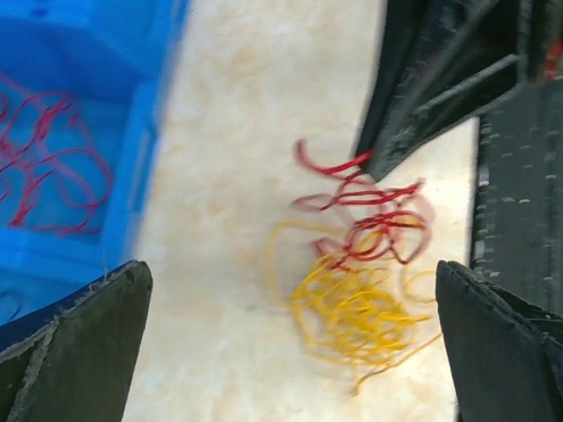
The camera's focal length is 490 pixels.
Query: What's the depth of pixel <316, 283> in this frame? Report lengths in m.
Result: approximately 0.387 m
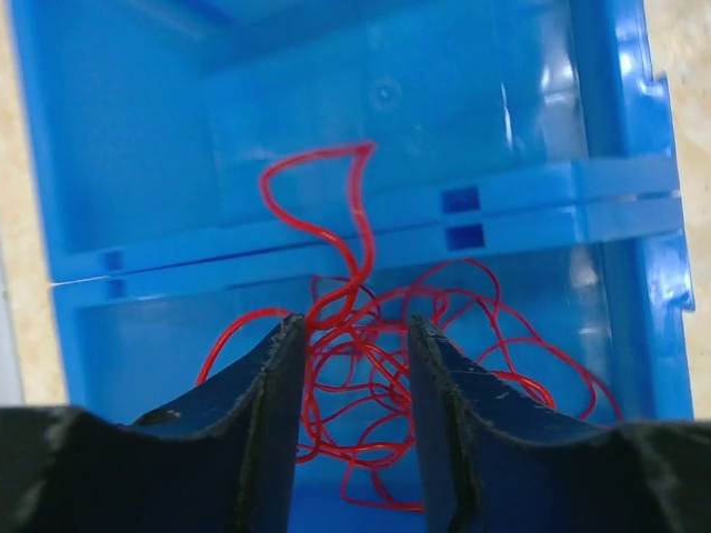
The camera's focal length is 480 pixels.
Query: What's the depth of pixel <486, 390> in this frame? Report lengths in m.
Result: approximately 0.089 m
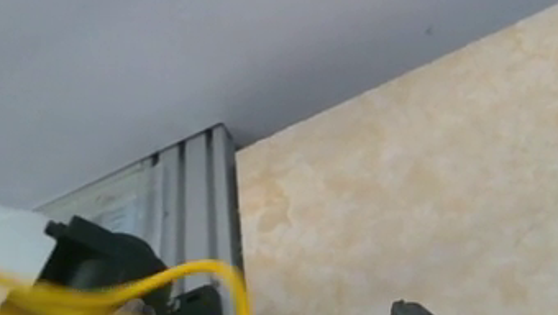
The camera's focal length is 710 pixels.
Query: What's the depth of pixel <519, 61> in this frame? Report lengths in m.
Result: approximately 0.559 m
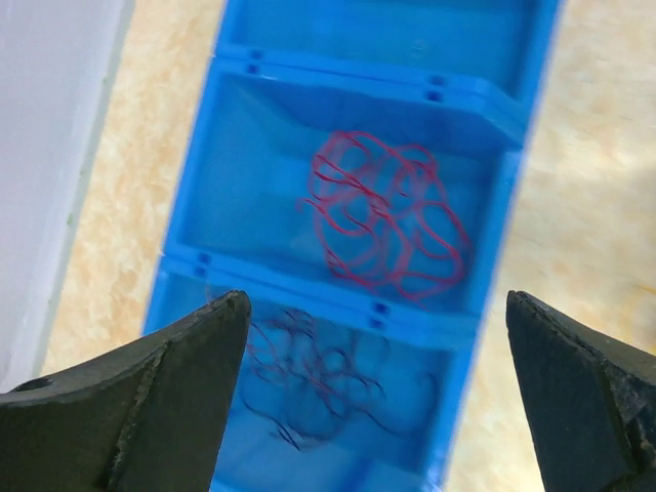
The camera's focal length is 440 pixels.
Query: What's the depth of pixel <564, 185> in this frame? Report lengths in m.
Result: approximately 0.349 m
